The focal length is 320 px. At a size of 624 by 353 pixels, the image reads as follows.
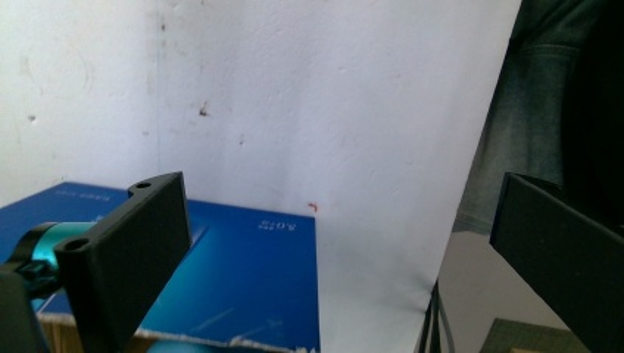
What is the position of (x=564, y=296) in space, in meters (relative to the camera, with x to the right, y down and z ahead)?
(0.058, 0.028, 0.073)

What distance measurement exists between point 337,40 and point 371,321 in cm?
30.2

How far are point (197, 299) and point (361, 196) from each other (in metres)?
0.182

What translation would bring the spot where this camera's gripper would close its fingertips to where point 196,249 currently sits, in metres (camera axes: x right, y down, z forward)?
(-0.095, 0.046, 0.121)

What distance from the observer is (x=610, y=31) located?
12.81 inches

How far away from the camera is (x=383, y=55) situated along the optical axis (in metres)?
0.277

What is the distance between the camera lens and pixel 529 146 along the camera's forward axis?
380mm

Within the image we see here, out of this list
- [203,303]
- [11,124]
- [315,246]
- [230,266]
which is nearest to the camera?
[203,303]

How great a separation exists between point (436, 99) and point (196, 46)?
0.709 ft

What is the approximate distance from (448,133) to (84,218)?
1.046ft

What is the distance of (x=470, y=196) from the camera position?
40.3 cm

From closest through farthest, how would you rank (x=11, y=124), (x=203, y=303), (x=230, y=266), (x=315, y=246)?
1. (x=203, y=303)
2. (x=230, y=266)
3. (x=315, y=246)
4. (x=11, y=124)

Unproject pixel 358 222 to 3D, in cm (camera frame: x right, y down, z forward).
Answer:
(4.7, 4.7, 32.6)

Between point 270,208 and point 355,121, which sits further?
point 270,208

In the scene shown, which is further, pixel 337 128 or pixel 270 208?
pixel 270 208

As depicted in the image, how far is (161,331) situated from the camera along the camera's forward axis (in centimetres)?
16.1

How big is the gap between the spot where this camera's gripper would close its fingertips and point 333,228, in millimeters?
219

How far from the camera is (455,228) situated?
430mm

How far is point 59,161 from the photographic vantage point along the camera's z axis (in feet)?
0.982

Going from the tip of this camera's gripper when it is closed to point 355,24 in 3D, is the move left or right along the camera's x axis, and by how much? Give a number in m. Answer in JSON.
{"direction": "right", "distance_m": 0.027}

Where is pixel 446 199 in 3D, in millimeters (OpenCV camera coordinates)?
(135, 23, 321)

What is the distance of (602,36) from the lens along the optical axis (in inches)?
13.05

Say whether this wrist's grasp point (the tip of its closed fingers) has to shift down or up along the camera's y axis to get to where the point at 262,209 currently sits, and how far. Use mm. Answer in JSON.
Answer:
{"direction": "down", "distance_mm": 25}

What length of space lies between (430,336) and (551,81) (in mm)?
320

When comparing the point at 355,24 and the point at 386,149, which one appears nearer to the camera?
the point at 355,24

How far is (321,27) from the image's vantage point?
0.883 feet

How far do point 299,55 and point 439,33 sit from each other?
12.1 cm
